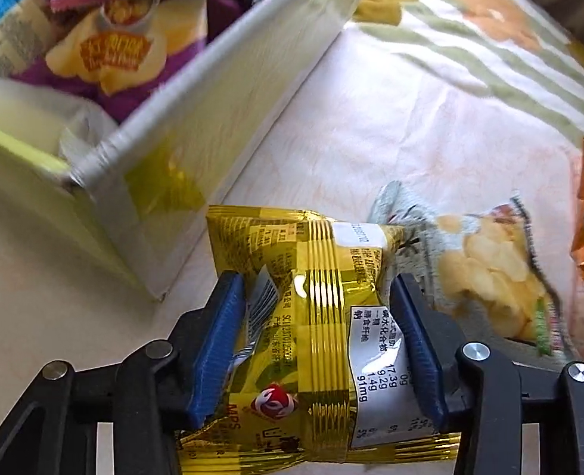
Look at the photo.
Prompt: Find the box. Give the pixel, then the depth in centimetres. (Use n/a if it's out of view.)
Response: <224, 110>, 11.8 cm

Prompt: Please tell me the depth of the point at <112, 142> as seen from the camera. (in centimetres)
Response: 7.2 cm

Prompt: Is there a yellow snack bag in view? (yes/no)
Response: Yes

Prompt: How much distance separates the camera from the point at <444, 5> in centimetres?
Response: 73.5 cm

